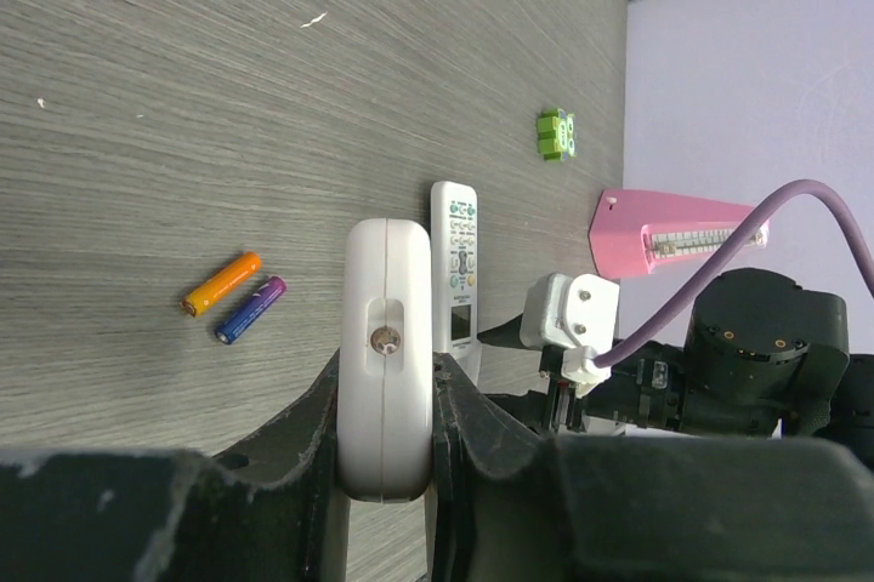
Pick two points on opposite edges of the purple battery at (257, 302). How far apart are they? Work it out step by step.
Real span ≈ 4.4 cm
Edges: (220, 340), (281, 279)
Apparent span = √((281 − 220)² + (340 − 279)²) = 86 px
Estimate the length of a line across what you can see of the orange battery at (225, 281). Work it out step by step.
Real span ≈ 4.4 cm
Edges: (186, 311), (259, 256)
Apparent span = √((259 − 186)² + (311 − 256)²) = 91 px
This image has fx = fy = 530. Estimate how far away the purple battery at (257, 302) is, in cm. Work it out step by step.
Distance from the camera = focal length × real span / apparent span = 530 × 4.4 / 86 = 27.1 cm
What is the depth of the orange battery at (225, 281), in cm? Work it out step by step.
Distance from the camera = focal length × real span / apparent span = 530 × 4.4 / 91 = 25.6 cm
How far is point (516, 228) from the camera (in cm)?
52.0
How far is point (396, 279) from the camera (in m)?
0.100
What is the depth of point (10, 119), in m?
0.183
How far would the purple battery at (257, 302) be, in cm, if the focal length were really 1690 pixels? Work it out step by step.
Distance from the camera = focal length × real span / apparent span = 1690 × 4.4 / 86 = 86.5 cm
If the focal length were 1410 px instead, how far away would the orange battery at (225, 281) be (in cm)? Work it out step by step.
Distance from the camera = focal length × real span / apparent span = 1410 × 4.4 / 91 = 68.2 cm
